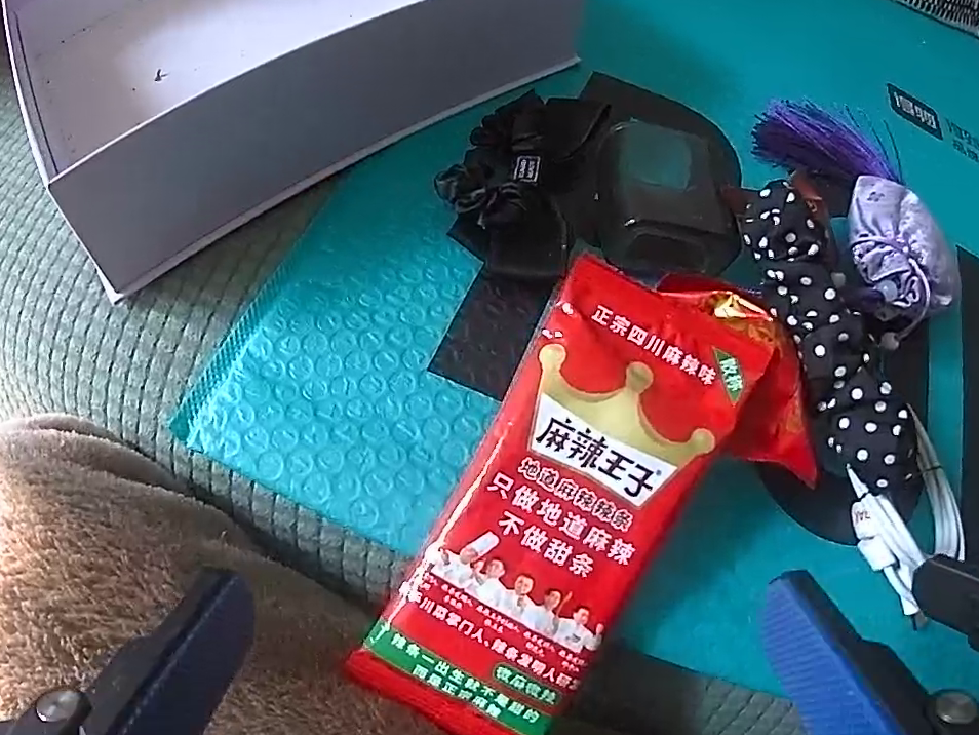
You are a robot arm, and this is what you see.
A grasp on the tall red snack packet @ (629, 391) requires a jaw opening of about 6.9 cm.
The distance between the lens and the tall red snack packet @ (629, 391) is 21.4 cm.
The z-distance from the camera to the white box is 35.9 cm.
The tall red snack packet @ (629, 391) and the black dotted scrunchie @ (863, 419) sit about 9.6 cm from each other.
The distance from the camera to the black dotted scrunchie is 21.6 cm.
